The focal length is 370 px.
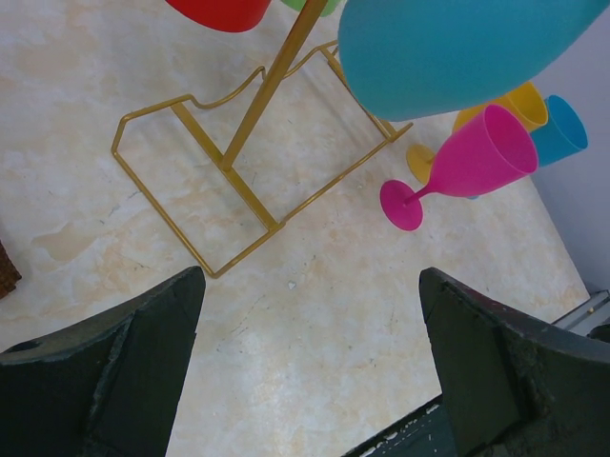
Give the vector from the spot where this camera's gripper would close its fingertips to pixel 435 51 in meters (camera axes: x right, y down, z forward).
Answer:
(0.054, -0.097, 0.012)

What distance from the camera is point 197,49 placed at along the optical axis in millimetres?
431

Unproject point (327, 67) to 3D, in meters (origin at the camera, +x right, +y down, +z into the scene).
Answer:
(0.025, -0.235, 0.537)

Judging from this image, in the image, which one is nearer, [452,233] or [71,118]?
[71,118]

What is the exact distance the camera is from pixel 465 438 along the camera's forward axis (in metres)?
0.106

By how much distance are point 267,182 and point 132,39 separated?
0.681 ft

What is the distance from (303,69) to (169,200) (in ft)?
0.914

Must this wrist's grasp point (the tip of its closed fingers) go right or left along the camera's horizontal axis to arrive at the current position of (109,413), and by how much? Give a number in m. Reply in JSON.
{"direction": "left", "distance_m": 0.045}

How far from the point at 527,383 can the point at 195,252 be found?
30.4 cm

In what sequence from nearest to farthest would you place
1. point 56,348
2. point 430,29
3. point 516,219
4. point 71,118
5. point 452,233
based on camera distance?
point 56,348
point 430,29
point 71,118
point 452,233
point 516,219

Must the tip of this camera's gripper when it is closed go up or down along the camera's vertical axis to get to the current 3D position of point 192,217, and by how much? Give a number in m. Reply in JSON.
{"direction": "up", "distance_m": 0.030}

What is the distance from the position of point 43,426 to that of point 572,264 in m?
0.822

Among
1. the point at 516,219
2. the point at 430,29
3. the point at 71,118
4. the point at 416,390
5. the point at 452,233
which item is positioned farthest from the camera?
the point at 516,219

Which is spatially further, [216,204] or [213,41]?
[213,41]

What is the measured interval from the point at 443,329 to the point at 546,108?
0.454 m

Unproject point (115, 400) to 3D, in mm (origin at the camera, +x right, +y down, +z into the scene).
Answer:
(-44, 39, 84)

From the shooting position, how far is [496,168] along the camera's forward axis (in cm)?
36.2

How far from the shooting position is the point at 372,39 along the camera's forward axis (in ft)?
0.583

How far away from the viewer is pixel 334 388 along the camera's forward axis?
36.0 cm

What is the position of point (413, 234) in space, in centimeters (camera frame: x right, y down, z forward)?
(13.8, 0.7, 49.7)

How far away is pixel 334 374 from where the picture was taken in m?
0.366

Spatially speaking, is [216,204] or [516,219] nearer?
[216,204]

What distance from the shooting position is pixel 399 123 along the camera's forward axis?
0.576m

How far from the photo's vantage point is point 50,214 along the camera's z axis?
0.295 metres

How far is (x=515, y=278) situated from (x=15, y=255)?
621 mm

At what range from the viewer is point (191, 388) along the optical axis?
0.300m

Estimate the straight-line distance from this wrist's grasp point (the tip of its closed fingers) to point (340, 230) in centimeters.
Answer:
29.0
